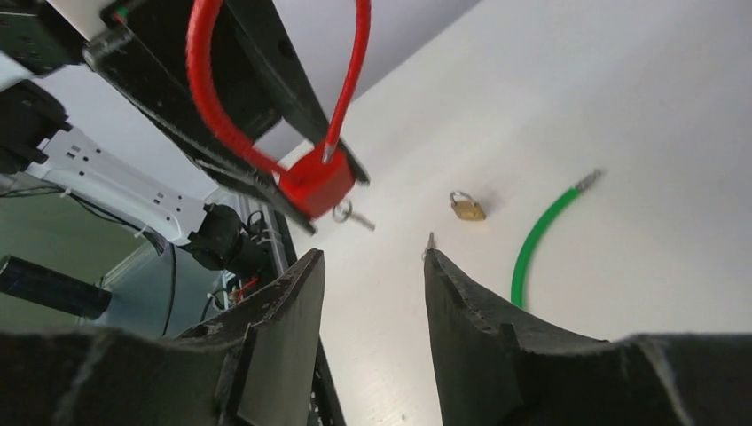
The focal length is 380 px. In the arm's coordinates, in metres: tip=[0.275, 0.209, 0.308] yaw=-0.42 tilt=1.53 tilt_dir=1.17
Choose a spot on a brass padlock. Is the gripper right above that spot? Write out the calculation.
Brass padlock: pixel (468, 210)
Going straight down, the gripper lands at: (542, 394)
Error right in the picture ≈ -0.035 m
Error up in the picture ≈ 0.215 m
Picture right, in the arm's axes = (cos(yaw), sin(yaw)) = (cos(-0.42), sin(-0.42)) = (0.913, -0.408)
Picture up, in the arm's axes = (-sin(yaw), cos(yaw)) = (0.408, 0.913)
Move = error right × picture right + error up × picture up = -0.035 × (0.913, -0.408) + 0.215 × (0.408, 0.913) = (0.056, 0.211) m
Target = tip + move = (0.275, 0.209) + (0.056, 0.211) = (0.331, 0.420) m
Length of the move = √(0.056² + 0.211²) = 0.218 m
Lined up (within 0.02 m)? 0.218 ≥ 0.02, so no
